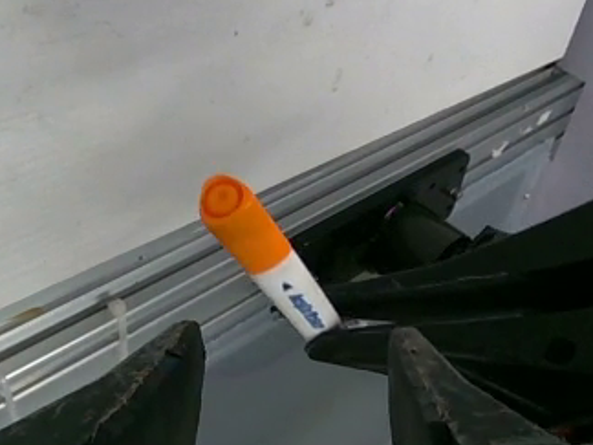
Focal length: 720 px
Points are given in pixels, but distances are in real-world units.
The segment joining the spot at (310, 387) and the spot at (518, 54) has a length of 331 millimetres.
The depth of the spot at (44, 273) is 329 millimetres.
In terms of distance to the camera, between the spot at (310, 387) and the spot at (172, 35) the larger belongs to the spot at (310, 387).
